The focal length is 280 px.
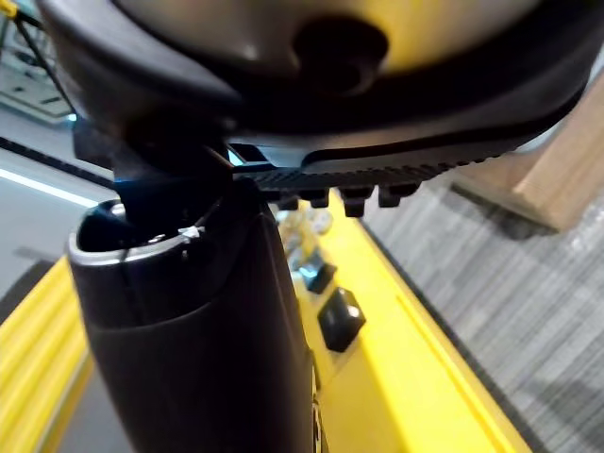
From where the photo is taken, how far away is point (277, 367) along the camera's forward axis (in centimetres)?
7.2

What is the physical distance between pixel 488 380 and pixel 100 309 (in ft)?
2.284

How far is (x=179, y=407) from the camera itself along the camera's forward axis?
6.1 cm

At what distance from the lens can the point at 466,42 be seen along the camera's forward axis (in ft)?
0.156

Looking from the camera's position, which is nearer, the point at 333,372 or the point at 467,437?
the point at 467,437

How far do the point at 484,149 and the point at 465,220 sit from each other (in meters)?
0.739

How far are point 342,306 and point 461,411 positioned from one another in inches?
11.08

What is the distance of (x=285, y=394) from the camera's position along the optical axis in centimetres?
7.6

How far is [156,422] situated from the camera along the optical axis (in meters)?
0.063

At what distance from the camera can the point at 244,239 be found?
0.064 m

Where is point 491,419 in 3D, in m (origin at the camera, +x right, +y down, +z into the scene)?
(0.244, 0.251, 0.380)

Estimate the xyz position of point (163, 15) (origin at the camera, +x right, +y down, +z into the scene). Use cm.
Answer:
(-2.5, -3.7, 4.9)

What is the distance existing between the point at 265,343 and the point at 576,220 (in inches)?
26.44

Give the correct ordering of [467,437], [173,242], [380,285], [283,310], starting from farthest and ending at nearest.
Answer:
[380,285]
[467,437]
[283,310]
[173,242]

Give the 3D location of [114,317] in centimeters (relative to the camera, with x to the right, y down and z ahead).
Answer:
(-3.6, 1.6, 5.3)

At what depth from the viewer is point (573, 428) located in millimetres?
441

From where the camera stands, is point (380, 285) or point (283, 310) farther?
point (380, 285)

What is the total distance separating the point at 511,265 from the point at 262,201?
685 mm

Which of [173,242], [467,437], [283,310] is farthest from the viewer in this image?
[467,437]

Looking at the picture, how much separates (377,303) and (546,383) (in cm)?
30.8

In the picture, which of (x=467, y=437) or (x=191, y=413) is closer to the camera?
(x=191, y=413)

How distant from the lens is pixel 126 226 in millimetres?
62

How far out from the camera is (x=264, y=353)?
68 mm
